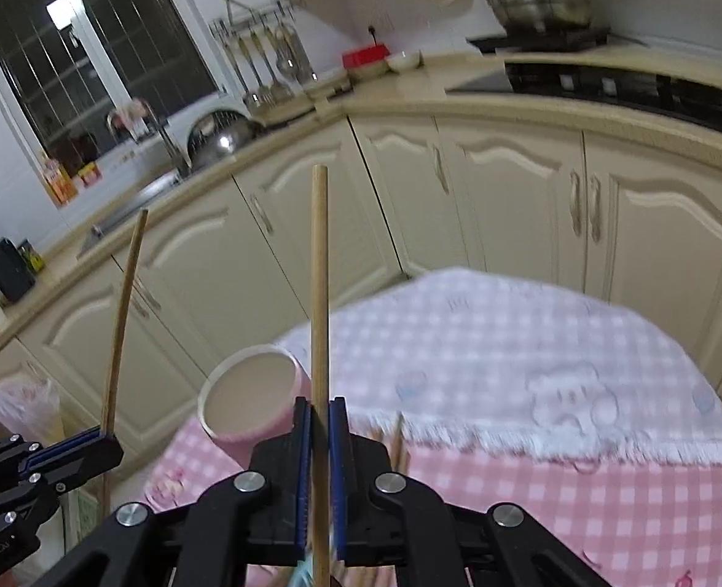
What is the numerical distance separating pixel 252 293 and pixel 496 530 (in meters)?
1.238

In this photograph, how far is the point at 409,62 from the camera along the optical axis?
1.415 meters

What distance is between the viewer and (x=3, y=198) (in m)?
0.998

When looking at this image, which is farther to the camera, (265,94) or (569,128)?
(265,94)

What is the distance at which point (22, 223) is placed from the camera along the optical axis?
3.576ft

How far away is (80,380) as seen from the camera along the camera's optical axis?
0.978 metres

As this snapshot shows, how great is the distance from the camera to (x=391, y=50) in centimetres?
154.2

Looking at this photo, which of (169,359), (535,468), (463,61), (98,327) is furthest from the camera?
(463,61)

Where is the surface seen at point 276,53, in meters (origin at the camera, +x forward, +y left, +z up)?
(1.469, 0.357, 1.114)

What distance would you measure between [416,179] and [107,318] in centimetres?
103.8

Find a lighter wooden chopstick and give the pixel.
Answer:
(319, 280)

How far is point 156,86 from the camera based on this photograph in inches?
52.08

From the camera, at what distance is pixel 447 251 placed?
122.1 cm

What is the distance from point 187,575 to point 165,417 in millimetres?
1425

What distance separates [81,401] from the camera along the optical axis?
3.282ft

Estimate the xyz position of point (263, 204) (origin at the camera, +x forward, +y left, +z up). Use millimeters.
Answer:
(1144, 300, 283)

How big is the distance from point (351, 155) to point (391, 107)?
0.996 feet

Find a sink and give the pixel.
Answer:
(145, 200)

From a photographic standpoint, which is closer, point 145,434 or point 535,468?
point 535,468
